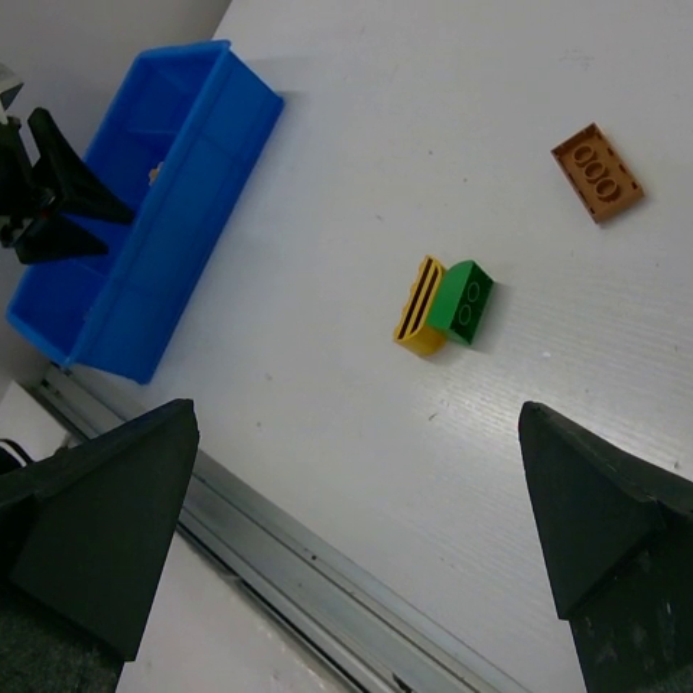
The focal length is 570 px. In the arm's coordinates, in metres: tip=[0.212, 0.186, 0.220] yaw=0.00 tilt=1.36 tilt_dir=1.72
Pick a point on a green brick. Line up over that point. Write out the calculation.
Green brick: at (467, 288)
Going straight down, the gripper lands at: (589, 513)
Gap right in the picture ≈ -0.045 m
Gap up in the picture ≈ 0.137 m
Picture right, in the arm's axes = (cos(yaw), sin(yaw)) = (cos(0.00), sin(0.00)) = (1.000, 0.000)
Picture up, in the arm's axes = (-sin(yaw), cos(yaw)) = (0.000, 1.000)
Move = gap right × picture right + gap up × picture up = -0.045 × (1.000, 0.000) + 0.137 × (0.000, 1.000) = (-0.045, 0.137) m
New position = tip + move = (0.212, 0.186) + (-0.045, 0.137) = (0.167, 0.323) m
Length of the move = √((-0.045)² + 0.137²) = 0.144 m
Lined up already (within 0.02 m)? 0.144 ≥ 0.02, so no
